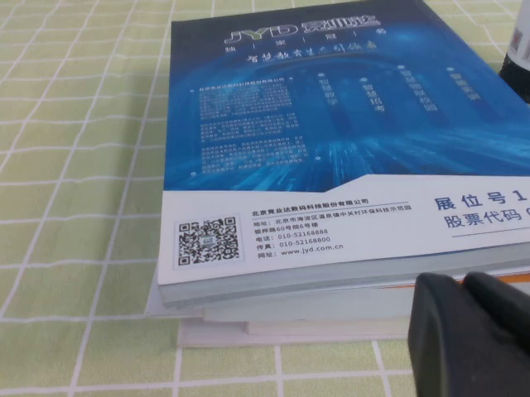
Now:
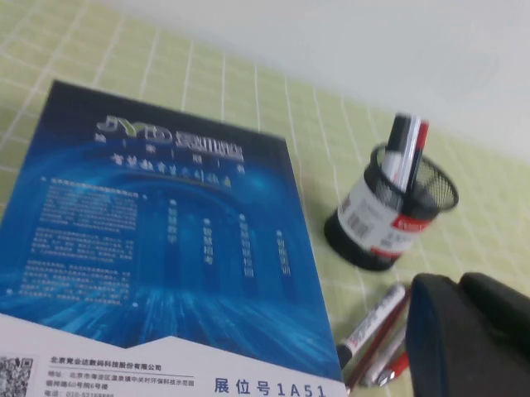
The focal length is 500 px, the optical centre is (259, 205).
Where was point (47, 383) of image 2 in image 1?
[256, 232]
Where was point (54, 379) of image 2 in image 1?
[261, 227]
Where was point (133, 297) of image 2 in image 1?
[314, 153]
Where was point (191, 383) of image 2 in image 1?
[408, 207]
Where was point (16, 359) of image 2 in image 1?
[218, 220]
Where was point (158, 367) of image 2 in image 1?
[365, 201]
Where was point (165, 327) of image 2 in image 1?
[357, 168]
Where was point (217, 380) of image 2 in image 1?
[437, 200]
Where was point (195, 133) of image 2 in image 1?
[320, 19]
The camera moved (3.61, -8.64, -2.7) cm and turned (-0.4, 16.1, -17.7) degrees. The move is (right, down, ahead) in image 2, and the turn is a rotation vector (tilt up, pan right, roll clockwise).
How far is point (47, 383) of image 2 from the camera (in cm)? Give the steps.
Same point in image 1: (256, 232)
Lens distortion: small
Corrected for the turn = (256, 232) rotated by (0.4, -16.1, 17.7) degrees = (106, 205)
Parallax in y = 205 − 383 = -178 px
Pixels from centre = 205 − 205 = 0 px
Depth = (focal length × move down − pixels from centre × move ahead) ÷ parallax = (500 × (-8.64) − 0 × (-2.7)) ÷ (-178) = (-4320 − 0) ÷ (-178) = -4320 ÷ (-178) = 24.3 cm
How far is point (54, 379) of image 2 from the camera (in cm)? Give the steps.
Same point in image 1: (261, 227)
Lens distortion: small
Corrected for the turn = (261, 227) rotated by (0.4, -16.1, 17.7) degrees = (113, 202)
Parallax in y = 202 − 379 = -177 px
Pixels from centre = 202 − 205 = -3 px
Depth = (focal length × move down − pixels from centre × move ahead) ÷ parallax = (500 × (-8.64) − (-3) × (-2.7)) ÷ (-177) = (-4320 − 8.1) ÷ (-177) = -4328.1 ÷ (-177) = 24.5 cm
